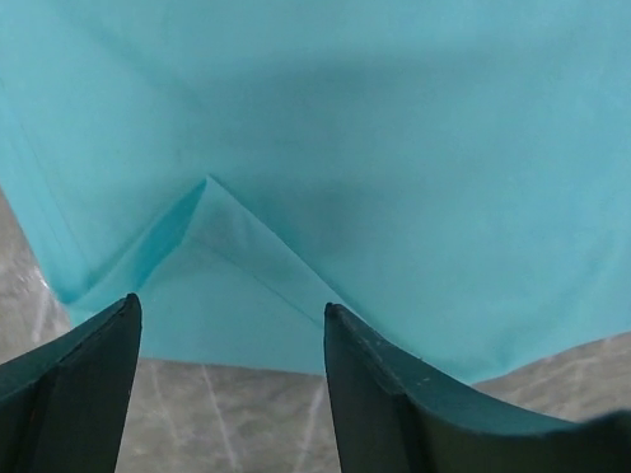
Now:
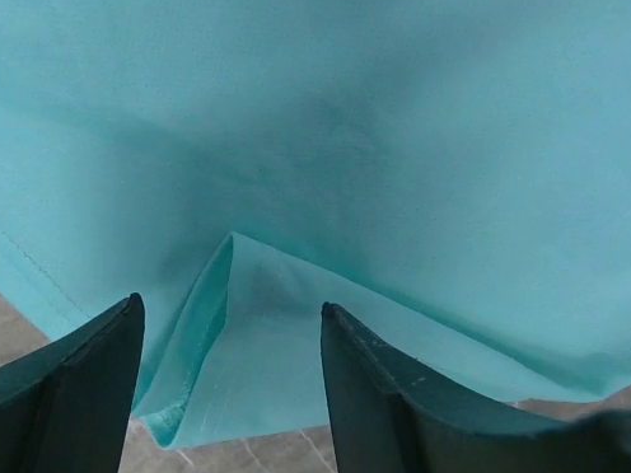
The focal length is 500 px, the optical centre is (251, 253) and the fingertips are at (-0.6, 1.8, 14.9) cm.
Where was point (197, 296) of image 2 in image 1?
[160, 222]
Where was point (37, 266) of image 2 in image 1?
[36, 159]
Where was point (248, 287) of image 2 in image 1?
[204, 225]
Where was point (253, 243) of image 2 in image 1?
[221, 190]
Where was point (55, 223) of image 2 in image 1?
[67, 127]
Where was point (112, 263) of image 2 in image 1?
[102, 175]
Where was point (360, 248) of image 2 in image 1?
[297, 219]
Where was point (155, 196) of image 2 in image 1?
[157, 128]
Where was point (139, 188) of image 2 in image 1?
[146, 118]
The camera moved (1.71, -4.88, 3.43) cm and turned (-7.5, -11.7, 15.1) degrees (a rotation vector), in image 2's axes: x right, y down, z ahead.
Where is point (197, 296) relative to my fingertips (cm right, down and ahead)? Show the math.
In image 1: (160, 222)
Lens distortion: small
With the camera's turn undone = (160, 222) rotated by (7.5, 11.7, -15.1) degrees = (248, 169)
Disparity in y = 169 - 296 = -127 px
Pixels from centre = 169 - 253 = -84 px
Depth = (focal length · move down - pixels from centre · move ahead) / disparity = (500 · (-4.88) - (-84) · 3.43) / (-127) = (-2440 - (-288.12)) / (-127) = -2151.88 / (-127) = 16.9 cm
Right of the camera = (x - centre x) · depth / focal length = (197 - 251) · 16.9 / 500 = -1.8 cm
Down from the camera = (y - centre y) · depth / focal length = (296 - 253) · 16.9 / 500 = 1.5 cm
Offset = (right, down, depth) - fingertips = (-1.8, 1.5, 16.9) - (-0.6, 1.8, 14.9) = (-1.2, -0.3, 2.0) cm
Is that point where the fingertips would close? maybe
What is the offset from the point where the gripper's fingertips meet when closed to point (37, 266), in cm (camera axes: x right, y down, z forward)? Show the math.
In image 1: (36, 159)
Lens distortion: small
With the camera's turn undone = (36, 159) rotated by (7.5, 11.7, -15.1) degrees = (120, 143)
Disparity in y = 143 - 266 = -123 px
Pixels from centre = 143 - 253 = -110 px
Depth = (focal length · move down - pixels from centre · move ahead) / disparity = (500 · (-4.88) - (-110) · 3.43) / (-123) = (-2440 - (-377.3)) / (-123) = -2062.7 / (-123) = 16.8 cm
Right of the camera = (x - centre x) · depth / focal length = (37 - 251) · 16.8 / 500 = -7.2 cm
Down from the camera = (y - centre y) · depth / focal length = (266 - 253) · 16.8 / 500 = 0.4 cm
Offset = (right, down, depth) - fingertips = (-7.2, 0.4, 16.8) - (-0.6, 1.8, 14.9) = (-6.6, -1.4, 1.9) cm
Is that point where the fingertips would close? no
